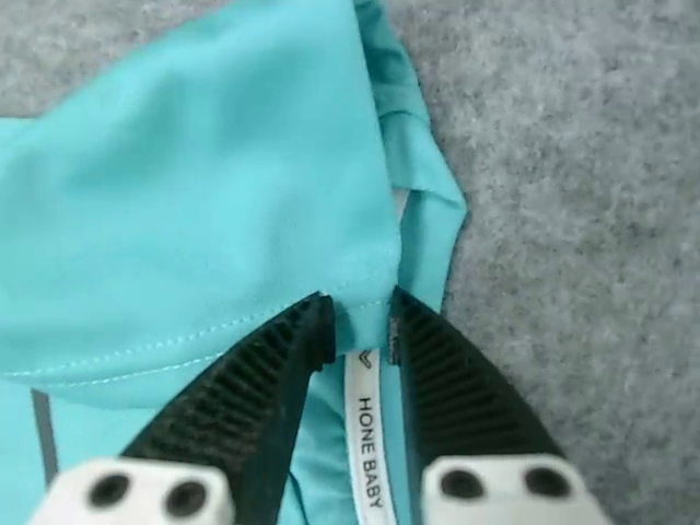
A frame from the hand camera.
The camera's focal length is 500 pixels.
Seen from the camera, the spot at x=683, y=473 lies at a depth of 13.2 cm.
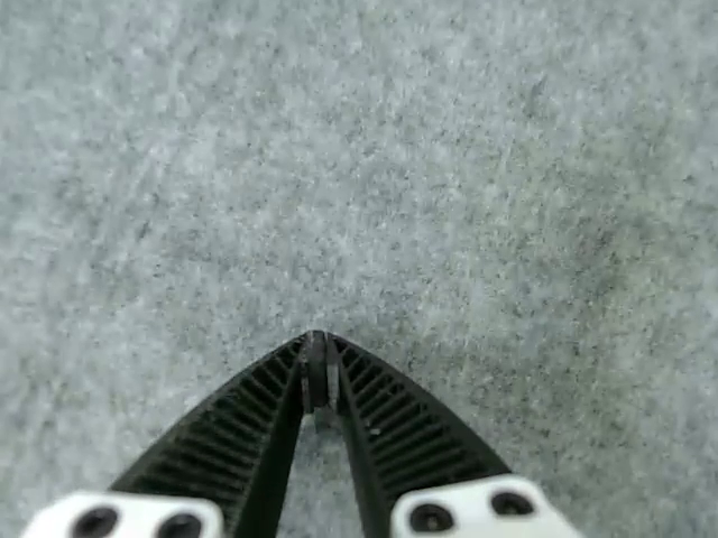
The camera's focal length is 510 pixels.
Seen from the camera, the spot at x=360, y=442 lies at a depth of 8.9 cm.
